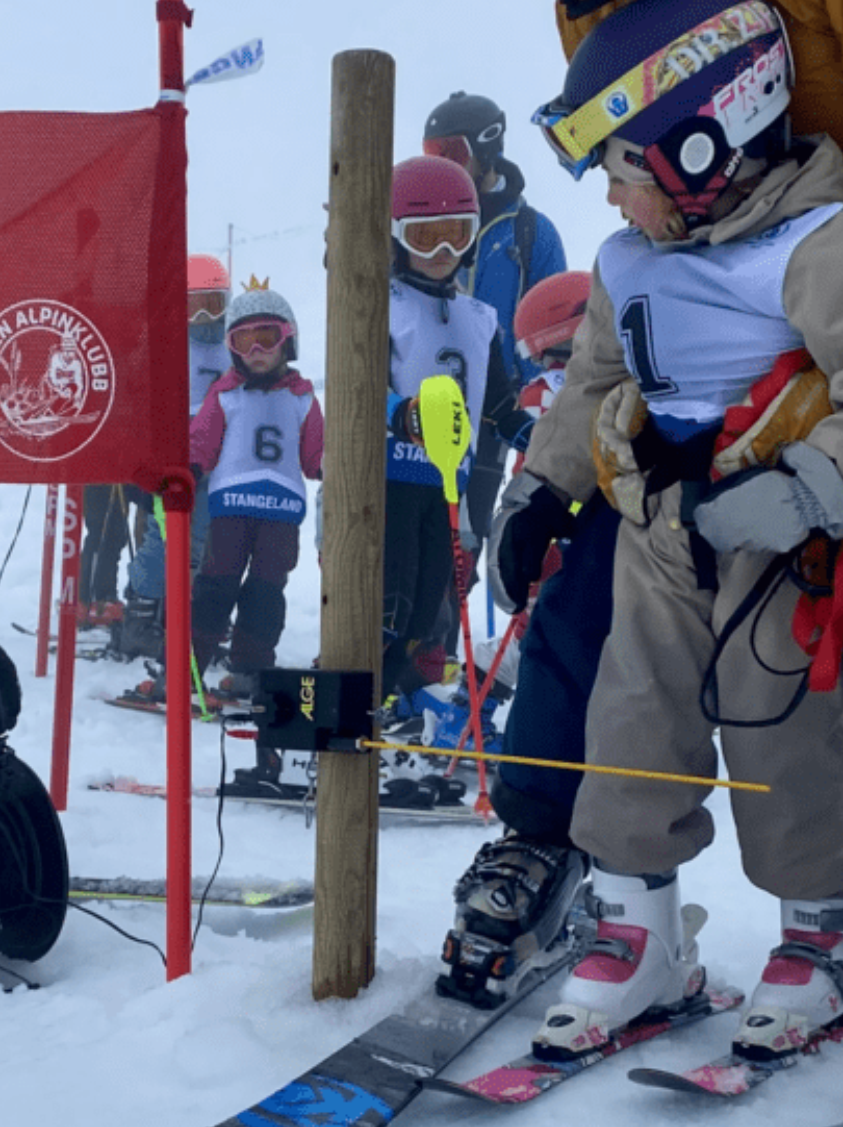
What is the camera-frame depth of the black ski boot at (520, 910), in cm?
263.9
